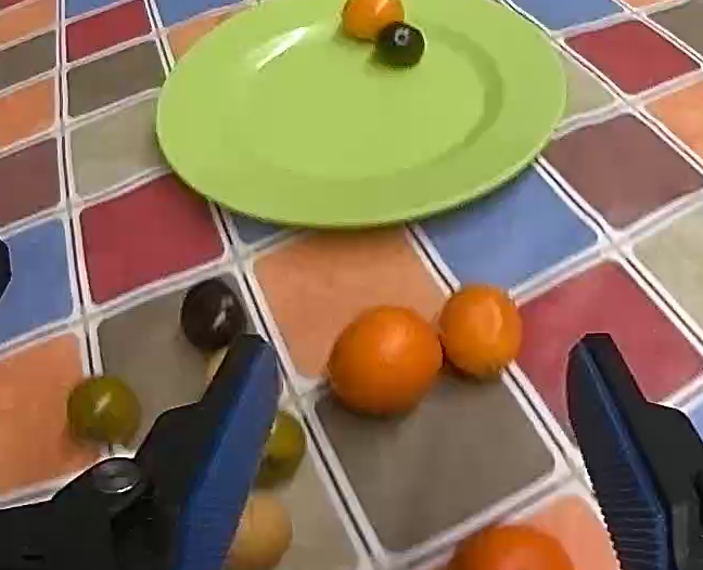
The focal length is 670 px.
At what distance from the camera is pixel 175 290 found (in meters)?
0.29

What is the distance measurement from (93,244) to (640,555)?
0.942 ft

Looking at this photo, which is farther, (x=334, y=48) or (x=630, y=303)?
(x=334, y=48)

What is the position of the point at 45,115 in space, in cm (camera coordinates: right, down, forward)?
(-19.8, -10.0, 38.7)

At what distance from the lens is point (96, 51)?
429 millimetres

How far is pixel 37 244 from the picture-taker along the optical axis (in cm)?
31.4

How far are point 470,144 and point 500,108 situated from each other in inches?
1.16

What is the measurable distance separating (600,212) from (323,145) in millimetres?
139

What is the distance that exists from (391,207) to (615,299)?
0.10 m

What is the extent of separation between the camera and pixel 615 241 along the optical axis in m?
0.28

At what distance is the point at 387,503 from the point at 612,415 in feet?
0.45

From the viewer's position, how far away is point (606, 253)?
10.86 inches

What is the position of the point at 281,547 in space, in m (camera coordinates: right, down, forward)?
(-0.023, 0.084, 0.202)

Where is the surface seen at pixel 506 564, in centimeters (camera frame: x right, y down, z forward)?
(4.1, 8.0, 17.4)

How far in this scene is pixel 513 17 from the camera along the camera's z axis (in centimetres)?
36.6

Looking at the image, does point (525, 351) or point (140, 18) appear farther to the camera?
point (140, 18)

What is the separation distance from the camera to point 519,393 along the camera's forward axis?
0.24m

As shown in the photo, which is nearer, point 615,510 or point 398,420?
point 615,510

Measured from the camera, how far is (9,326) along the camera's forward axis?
0.28 m

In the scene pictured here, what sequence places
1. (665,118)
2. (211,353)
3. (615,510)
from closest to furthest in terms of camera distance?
(615,510) < (211,353) < (665,118)

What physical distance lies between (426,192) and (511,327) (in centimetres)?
8.1

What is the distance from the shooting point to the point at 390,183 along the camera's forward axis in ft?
0.98

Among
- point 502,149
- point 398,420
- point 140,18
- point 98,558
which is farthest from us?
point 140,18
